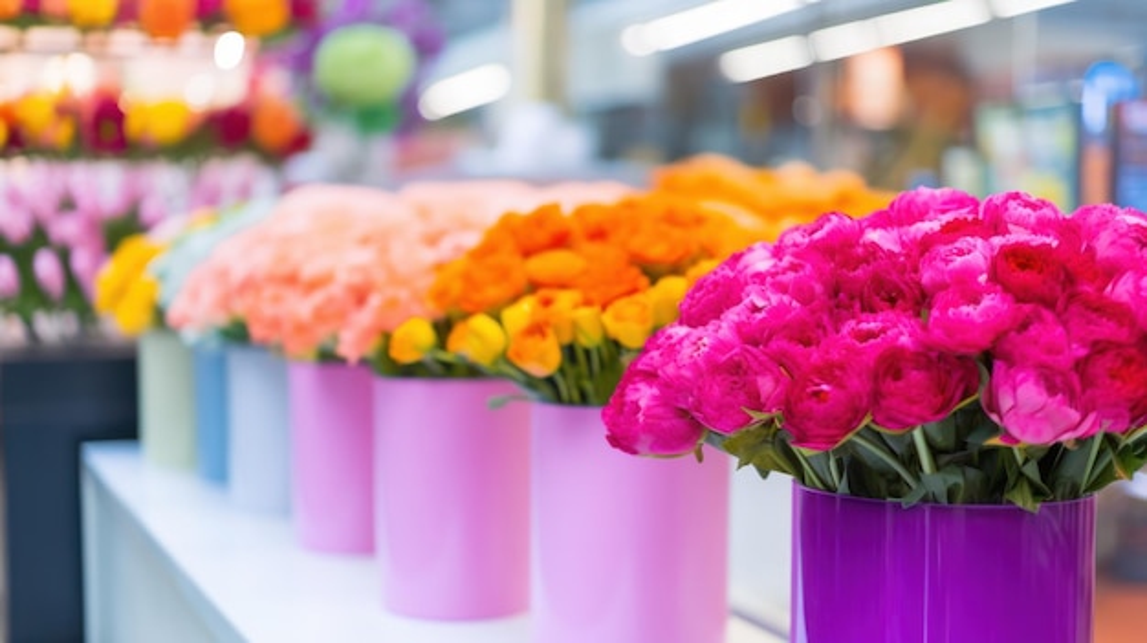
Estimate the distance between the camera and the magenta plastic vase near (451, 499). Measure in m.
2.16
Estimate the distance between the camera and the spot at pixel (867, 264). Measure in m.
1.68
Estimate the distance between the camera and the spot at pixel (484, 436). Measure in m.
2.17
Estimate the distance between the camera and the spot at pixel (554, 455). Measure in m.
2.02
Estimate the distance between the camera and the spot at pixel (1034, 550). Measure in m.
1.69
